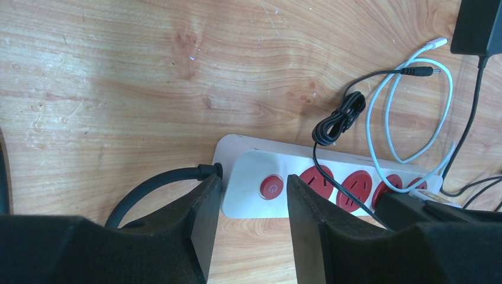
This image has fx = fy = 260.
Operator: Which way is the round red switch located at (272, 184) from the gripper, left or right?
(A) left
(B) right
Robot: (B)
Operator: Is the arm lined up on the white power strip, give or take 0.02 m?
(A) No
(B) Yes
Robot: (B)
Operator: The black adapter plug: how far in front of the fingers, along the direction the hand points?
(A) 0.266 m
(B) 0.071 m
(C) 0.137 m
(D) 0.516 m
Robot: (C)
